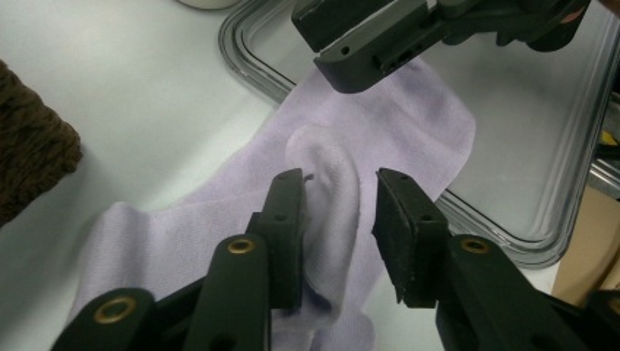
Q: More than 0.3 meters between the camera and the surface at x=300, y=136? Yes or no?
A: no
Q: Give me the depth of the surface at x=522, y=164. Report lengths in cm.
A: Depth: 16.8 centimeters.
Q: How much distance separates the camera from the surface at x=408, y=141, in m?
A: Around 0.141 meters.
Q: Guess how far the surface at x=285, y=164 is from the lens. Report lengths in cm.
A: Approximately 13.3 centimeters.
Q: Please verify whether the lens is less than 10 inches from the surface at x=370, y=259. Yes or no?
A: yes
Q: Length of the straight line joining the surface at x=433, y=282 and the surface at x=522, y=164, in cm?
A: Just about 13.8 centimeters.
